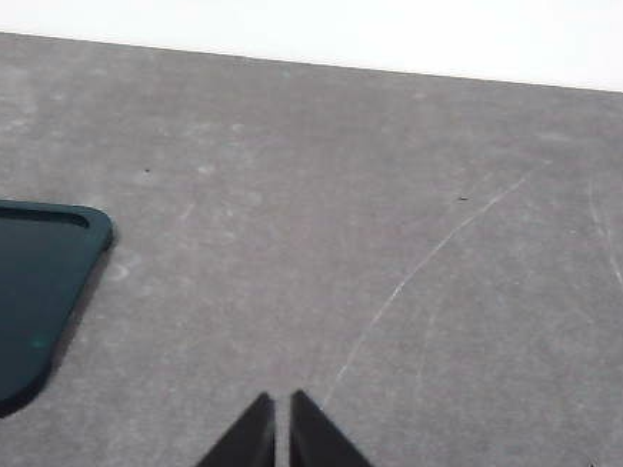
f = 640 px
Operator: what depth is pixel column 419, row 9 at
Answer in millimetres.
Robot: 673 mm
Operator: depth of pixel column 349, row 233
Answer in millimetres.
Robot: 408 mm
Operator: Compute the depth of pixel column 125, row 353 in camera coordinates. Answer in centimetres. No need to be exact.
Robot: 29 cm
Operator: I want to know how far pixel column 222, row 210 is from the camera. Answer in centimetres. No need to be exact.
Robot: 41 cm
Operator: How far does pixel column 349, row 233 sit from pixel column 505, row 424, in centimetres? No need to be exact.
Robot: 16 cm
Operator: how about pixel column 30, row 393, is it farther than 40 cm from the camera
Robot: no
